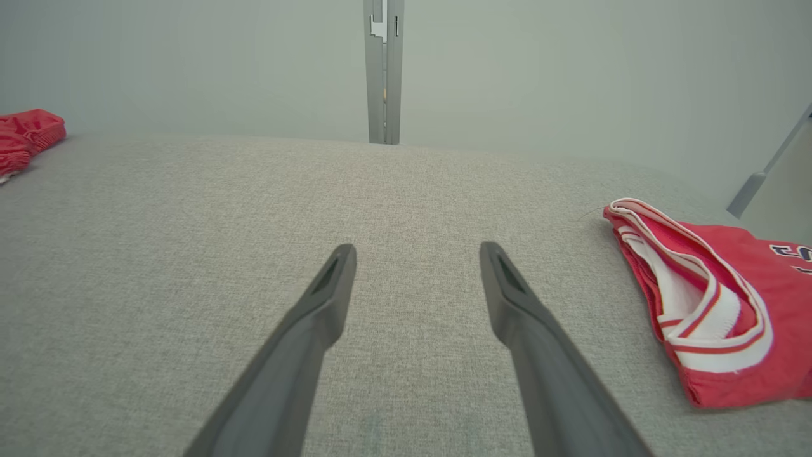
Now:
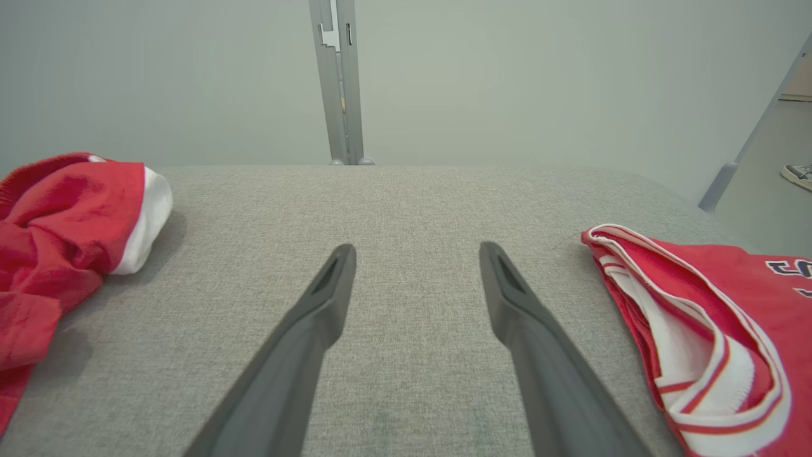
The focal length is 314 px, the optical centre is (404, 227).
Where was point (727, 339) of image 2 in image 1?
[719, 284]
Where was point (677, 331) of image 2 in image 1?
[679, 284]
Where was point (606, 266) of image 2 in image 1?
[624, 234]
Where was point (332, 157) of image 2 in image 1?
[370, 141]
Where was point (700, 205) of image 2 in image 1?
[728, 209]
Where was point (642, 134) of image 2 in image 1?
[672, 138]
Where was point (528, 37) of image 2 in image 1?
[566, 37]
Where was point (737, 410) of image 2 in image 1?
[723, 337]
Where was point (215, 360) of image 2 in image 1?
[300, 275]
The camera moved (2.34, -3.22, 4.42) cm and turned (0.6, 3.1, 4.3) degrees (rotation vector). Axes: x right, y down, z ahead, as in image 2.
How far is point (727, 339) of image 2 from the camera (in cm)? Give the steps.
In image 1: (719, 284)
Lens distortion: too large to triangulate
Depth by eye: about 14.2 cm
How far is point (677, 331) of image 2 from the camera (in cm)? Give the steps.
In image 1: (679, 284)
Lens distortion: too large to triangulate
Depth by eye: about 17.1 cm
